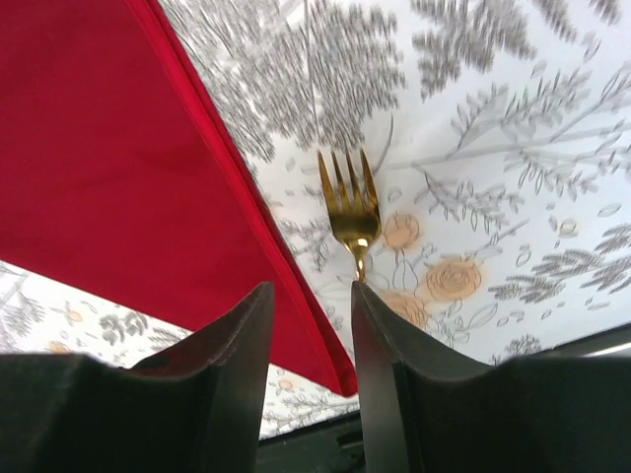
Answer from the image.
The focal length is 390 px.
Query: I'd like to know which is nearer the camera: the spot at pixel (59, 366) or the spot at pixel (193, 371).
Result: The spot at pixel (59, 366).
Query: Depth to the spot at pixel (44, 429), please.
Result: Roughly 3.1cm.
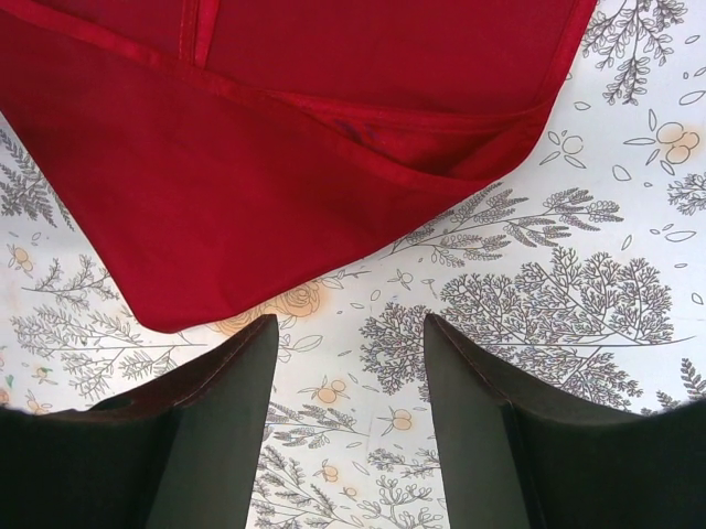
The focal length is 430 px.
Query: Depth to the spot at pixel (266, 450), please.
Result: Roughly 29.1cm.
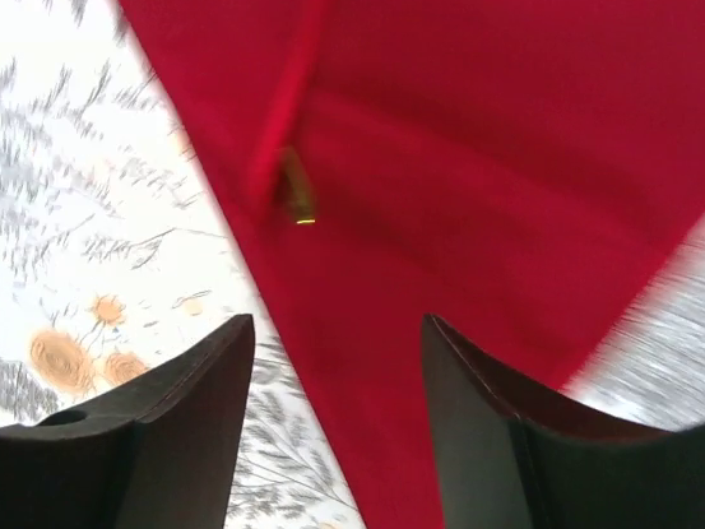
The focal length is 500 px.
Query: Depth to the spot at pixel (661, 91), please.
Result: Roughly 15.8cm.
